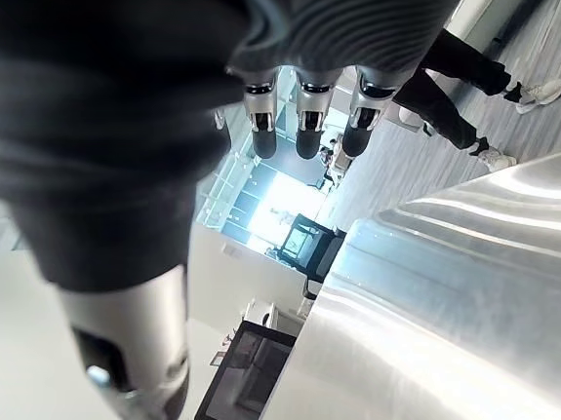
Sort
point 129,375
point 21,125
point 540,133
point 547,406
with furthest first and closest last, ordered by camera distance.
point 540,133 > point 547,406 > point 129,375 > point 21,125

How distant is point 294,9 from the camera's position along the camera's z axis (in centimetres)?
7.0

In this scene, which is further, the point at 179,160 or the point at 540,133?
the point at 540,133

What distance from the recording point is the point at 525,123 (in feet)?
5.051

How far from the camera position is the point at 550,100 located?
4.594ft

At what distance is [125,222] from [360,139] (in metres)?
0.153

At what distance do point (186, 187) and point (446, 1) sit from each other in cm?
7.7

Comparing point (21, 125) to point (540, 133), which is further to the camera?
point (540, 133)

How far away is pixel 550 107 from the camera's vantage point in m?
1.414

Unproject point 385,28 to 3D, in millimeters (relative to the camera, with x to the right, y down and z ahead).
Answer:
(27, -47, 79)

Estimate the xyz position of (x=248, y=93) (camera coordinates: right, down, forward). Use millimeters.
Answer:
(-16, -56, 142)

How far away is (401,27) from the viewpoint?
0.080m

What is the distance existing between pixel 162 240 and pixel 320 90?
116 mm

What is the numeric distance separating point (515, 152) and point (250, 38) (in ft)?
6.191

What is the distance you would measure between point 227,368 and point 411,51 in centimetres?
119.6

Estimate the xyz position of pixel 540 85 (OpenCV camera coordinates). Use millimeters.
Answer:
(1291, -622, 1530)

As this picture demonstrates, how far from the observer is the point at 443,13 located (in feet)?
0.256

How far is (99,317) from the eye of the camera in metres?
0.064

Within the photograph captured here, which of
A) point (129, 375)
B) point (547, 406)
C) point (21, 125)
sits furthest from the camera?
point (547, 406)

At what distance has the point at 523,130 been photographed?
5.034ft

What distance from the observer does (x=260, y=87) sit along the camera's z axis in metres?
0.137

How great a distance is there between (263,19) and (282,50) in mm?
29

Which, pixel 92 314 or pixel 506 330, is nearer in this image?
pixel 92 314
